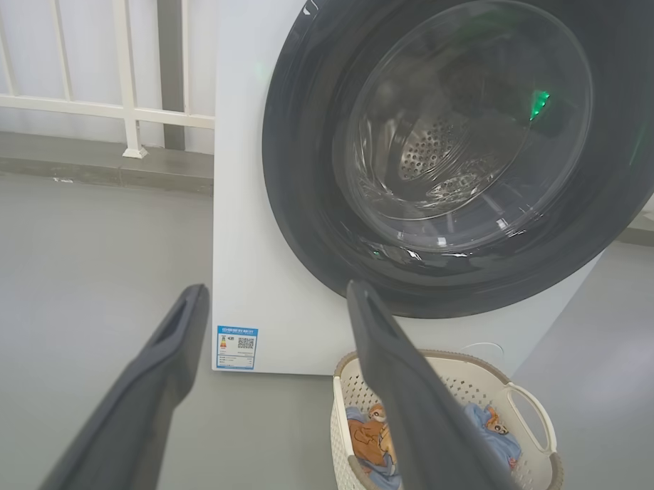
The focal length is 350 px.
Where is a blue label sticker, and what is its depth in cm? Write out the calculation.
Pixel: (236, 338)
Endpoints: (216, 347), (255, 349)
Size in pixels = sqrt((255 - 216)^2 + (349 - 347)^2) = 39 px
True size ≈ 6.3 cm
Distance from the camera = focal length * true size / size in pixels = 350 * 6.3 / 39 = 56.5 cm
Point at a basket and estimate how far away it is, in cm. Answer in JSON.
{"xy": [476, 382], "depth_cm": 57.1}
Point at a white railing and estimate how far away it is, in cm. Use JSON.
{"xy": [128, 112], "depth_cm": 113.9}
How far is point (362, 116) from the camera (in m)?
0.42
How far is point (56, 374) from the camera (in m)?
0.59
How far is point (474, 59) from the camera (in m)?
0.40
